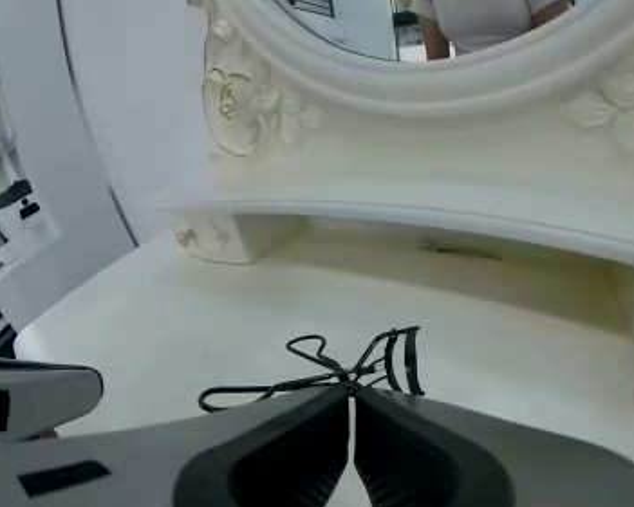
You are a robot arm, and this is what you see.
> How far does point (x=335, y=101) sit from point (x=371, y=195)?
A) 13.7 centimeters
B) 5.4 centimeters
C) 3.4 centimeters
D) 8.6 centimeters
A) 13.7 centimeters
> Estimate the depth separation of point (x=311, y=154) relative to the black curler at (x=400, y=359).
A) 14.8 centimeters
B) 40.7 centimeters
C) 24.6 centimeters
A) 14.8 centimeters
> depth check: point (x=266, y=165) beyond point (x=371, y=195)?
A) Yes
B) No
A) Yes
